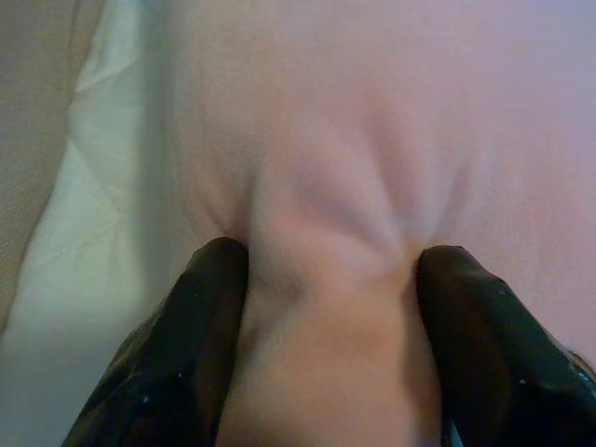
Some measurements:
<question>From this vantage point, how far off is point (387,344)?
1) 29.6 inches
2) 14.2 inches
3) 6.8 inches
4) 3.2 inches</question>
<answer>4</answer>
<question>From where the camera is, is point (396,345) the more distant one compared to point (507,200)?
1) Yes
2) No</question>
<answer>2</answer>
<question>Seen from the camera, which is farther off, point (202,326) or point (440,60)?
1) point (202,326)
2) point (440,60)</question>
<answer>2</answer>
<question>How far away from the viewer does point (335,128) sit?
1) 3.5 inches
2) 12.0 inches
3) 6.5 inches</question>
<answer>1</answer>
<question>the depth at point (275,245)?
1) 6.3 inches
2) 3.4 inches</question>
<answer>2</answer>
